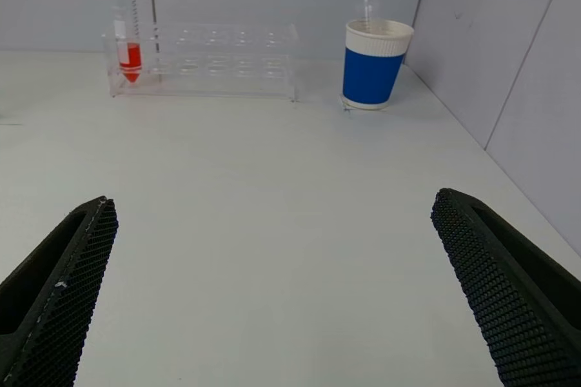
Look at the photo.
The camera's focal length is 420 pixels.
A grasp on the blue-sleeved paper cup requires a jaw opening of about 6.2 cm.
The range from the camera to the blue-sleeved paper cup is 46.8 cm.
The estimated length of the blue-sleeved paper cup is 10.8 cm.
